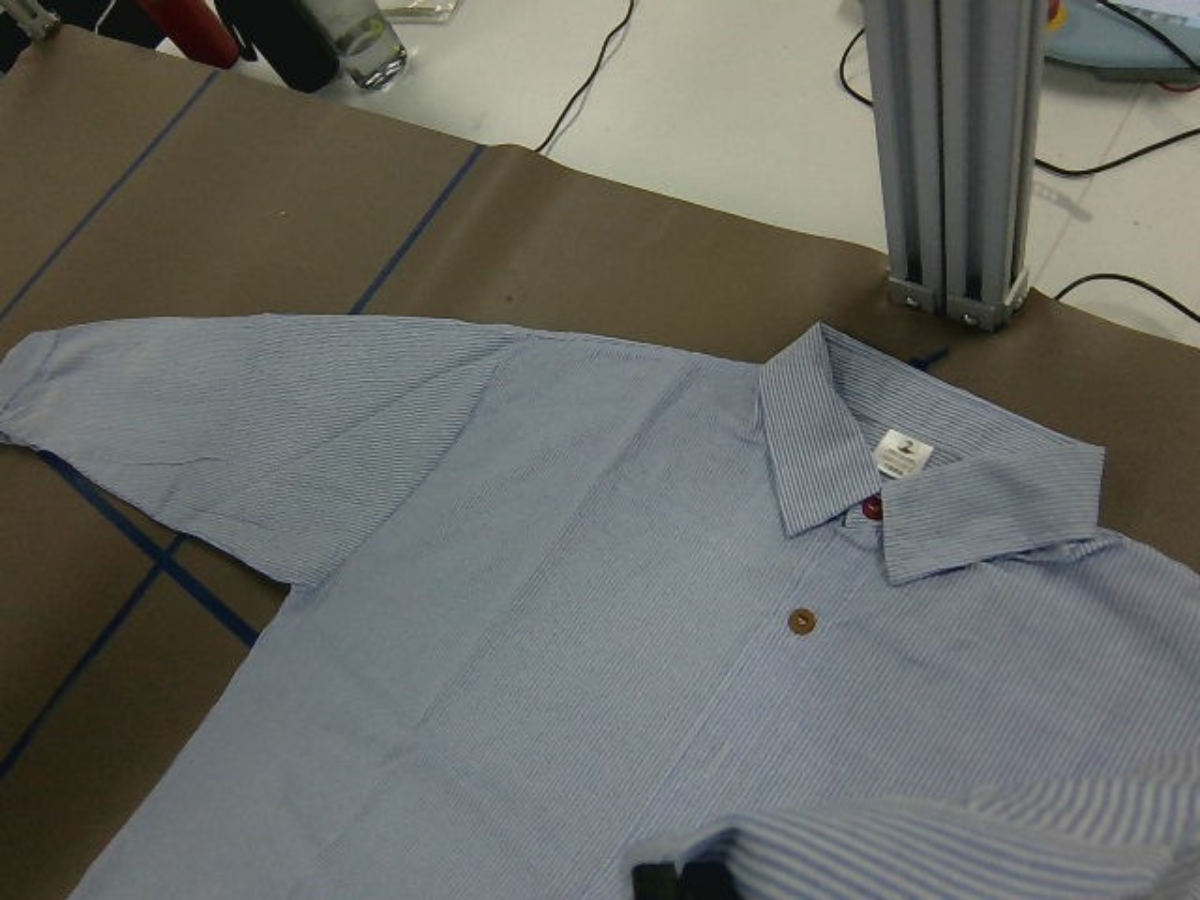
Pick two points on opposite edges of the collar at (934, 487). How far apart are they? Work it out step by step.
Actual span ~ 16.6 cm
Edges: (759, 410), (1059, 543)
Apparent span = sqrt((1059 - 759)**2 + (543 - 410)**2) = 328 px
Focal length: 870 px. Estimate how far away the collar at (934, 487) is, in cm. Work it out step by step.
Distance = focal length * actual span / apparent span = 870 * 16.6 / 328 = 44.0 cm
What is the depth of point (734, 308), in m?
0.547
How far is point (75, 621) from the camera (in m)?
0.620
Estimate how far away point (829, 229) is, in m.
0.677
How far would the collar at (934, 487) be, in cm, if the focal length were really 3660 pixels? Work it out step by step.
Distance = focal length * actual span / apparent span = 3660 * 16.6 / 328 = 185.2 cm
